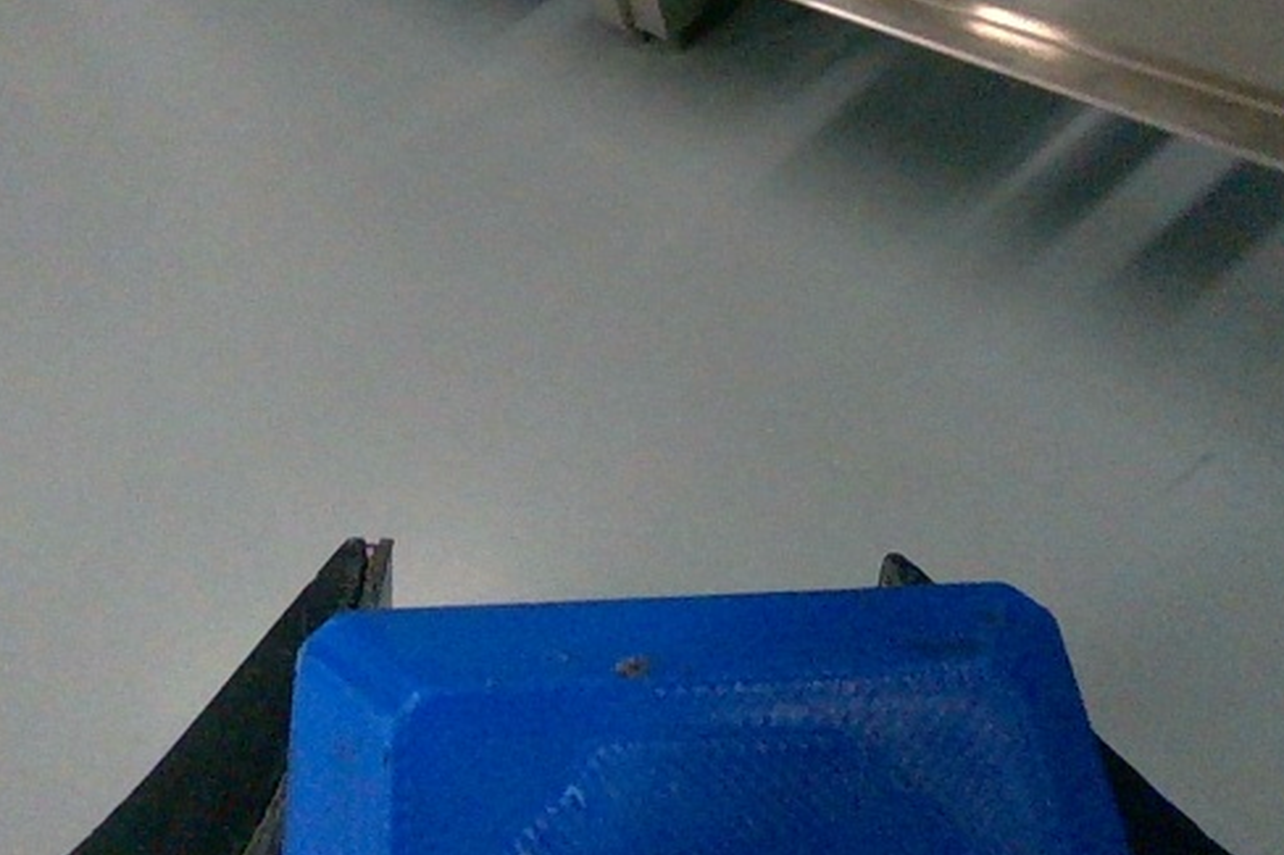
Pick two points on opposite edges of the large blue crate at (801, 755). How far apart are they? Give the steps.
True size ≈ 4.7 cm
Edge pixels: (293, 755), (1098, 755)
Size in pixels = 1098 - 293 = 805 px
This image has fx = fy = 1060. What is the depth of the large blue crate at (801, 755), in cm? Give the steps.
Depth = focal length × true size / size in pixels = 1060 × 4.7 / 805 = 6.2 cm
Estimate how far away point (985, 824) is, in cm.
6.1
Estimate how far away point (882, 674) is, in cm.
6.5
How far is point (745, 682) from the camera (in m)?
0.063
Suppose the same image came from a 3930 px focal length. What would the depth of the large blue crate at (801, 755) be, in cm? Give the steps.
Depth = focal length × true size / size in pixels = 3930 × 4.7 / 805 = 22.9 cm
